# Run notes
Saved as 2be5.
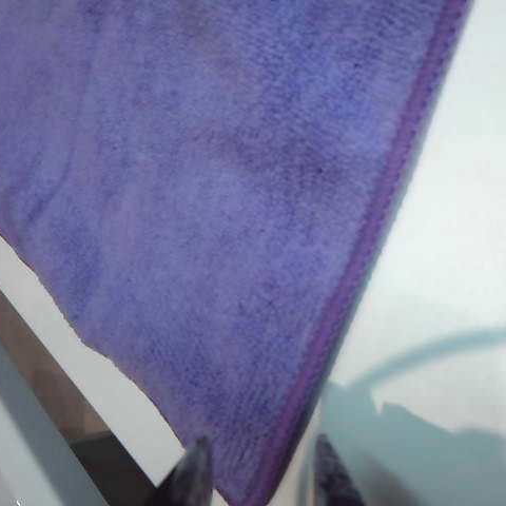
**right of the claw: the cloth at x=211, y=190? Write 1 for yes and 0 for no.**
0

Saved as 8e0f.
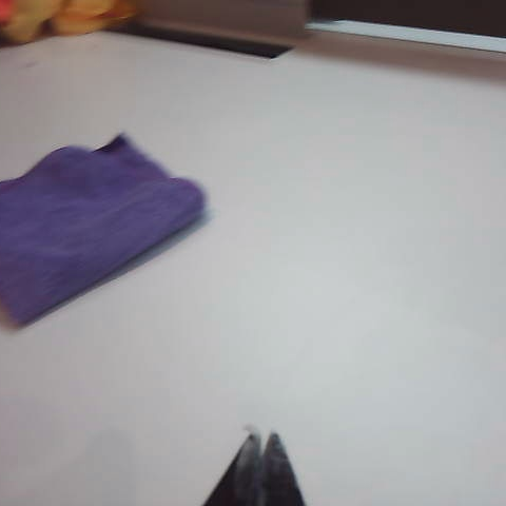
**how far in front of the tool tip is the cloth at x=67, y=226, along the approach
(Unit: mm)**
About 241 mm.

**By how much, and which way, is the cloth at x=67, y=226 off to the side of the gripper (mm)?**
Left: 172 mm.

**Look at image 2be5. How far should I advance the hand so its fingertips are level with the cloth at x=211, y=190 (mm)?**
About 75 mm.

